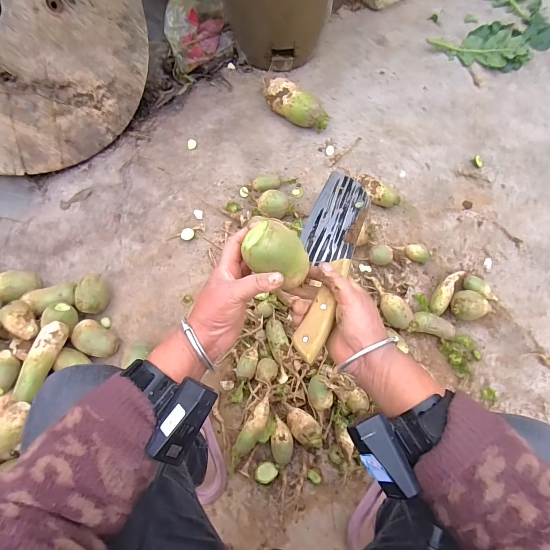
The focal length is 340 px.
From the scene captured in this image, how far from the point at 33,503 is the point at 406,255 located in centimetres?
82.8

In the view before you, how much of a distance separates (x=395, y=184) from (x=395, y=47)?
637 millimetres

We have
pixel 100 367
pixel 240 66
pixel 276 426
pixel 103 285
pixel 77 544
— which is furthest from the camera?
pixel 240 66

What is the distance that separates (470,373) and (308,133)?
784mm

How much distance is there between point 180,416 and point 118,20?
3.621ft

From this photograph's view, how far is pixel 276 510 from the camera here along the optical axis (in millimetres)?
666

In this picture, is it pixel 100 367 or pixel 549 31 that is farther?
pixel 549 31

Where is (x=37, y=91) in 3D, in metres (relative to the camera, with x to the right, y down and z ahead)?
(-0.615, -0.474, 0.885)

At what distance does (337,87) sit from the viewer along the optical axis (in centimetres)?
114.0

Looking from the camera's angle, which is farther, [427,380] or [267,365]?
[267,365]

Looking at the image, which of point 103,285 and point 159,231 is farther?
point 159,231

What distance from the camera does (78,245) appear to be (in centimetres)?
89.4

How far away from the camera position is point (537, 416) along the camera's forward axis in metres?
0.723

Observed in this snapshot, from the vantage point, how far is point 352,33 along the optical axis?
1.295 metres

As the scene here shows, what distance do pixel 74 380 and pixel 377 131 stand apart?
1.040 m

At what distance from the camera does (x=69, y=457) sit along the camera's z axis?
271mm

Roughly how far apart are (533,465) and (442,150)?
0.982m

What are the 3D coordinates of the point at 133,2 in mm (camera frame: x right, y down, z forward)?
(-392, -753, 947)

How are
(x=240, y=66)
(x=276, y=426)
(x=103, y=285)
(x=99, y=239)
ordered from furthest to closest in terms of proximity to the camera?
(x=240, y=66) > (x=99, y=239) > (x=103, y=285) > (x=276, y=426)

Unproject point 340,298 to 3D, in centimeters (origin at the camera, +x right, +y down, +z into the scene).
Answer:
(6.8, 2.4, 35.3)

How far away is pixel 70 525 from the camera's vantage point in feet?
0.848

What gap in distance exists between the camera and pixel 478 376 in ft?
2.508

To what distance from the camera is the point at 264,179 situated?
0.934m
